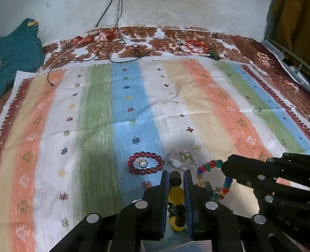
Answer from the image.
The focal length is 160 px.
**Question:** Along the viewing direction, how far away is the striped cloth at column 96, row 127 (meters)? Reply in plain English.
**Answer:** Depth: 0.402 m.

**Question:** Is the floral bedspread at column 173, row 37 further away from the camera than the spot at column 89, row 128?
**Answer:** Yes

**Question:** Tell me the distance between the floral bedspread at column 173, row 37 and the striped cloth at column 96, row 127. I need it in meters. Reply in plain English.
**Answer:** Around 0.735 m, point to point.

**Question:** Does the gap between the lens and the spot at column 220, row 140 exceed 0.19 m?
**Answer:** Yes

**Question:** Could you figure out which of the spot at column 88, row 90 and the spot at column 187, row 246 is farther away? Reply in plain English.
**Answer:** The spot at column 88, row 90, by depth.

